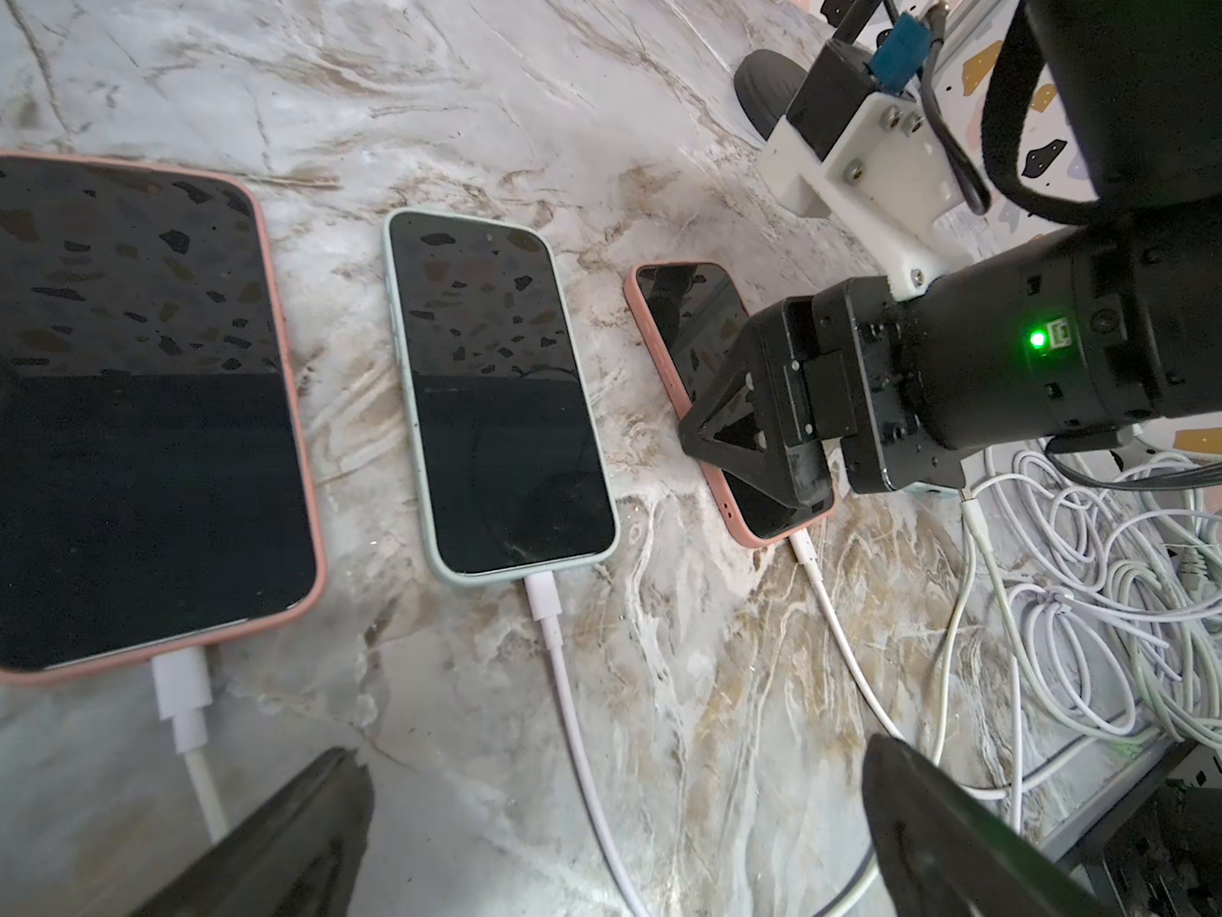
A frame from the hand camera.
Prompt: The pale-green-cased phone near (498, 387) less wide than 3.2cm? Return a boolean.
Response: false

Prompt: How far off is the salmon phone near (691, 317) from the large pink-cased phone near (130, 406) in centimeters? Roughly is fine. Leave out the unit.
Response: 22

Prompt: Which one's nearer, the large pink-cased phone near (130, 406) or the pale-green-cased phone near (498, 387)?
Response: large pink-cased phone

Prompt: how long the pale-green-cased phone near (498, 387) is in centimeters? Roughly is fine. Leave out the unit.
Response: 15

